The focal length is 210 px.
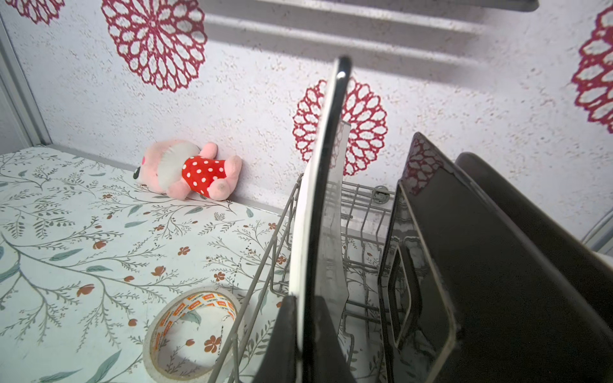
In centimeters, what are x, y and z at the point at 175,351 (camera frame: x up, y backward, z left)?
(-15.9, -22.0, 13.2)

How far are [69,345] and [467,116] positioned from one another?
0.564 metres

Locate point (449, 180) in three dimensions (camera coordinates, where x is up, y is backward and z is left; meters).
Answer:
(0.003, -0.137, -0.093)

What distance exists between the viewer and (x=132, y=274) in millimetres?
283

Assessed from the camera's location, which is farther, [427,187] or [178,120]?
[178,120]

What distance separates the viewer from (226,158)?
0.471 metres

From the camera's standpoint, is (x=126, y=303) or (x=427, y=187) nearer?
(x=427, y=187)

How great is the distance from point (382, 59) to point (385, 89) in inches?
1.63

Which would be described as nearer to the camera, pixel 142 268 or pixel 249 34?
pixel 142 268

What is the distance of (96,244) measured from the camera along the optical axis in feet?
1.032

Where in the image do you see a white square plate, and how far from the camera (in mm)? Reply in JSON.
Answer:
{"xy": [313, 205], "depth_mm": 71}

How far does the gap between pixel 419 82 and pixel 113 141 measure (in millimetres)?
669

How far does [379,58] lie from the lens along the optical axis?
1.080 ft

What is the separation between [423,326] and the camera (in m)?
0.139

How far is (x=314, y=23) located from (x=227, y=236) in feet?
1.142

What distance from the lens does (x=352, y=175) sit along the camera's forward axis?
1.387 feet

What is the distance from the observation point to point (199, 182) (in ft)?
1.336

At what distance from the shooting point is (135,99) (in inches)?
18.05
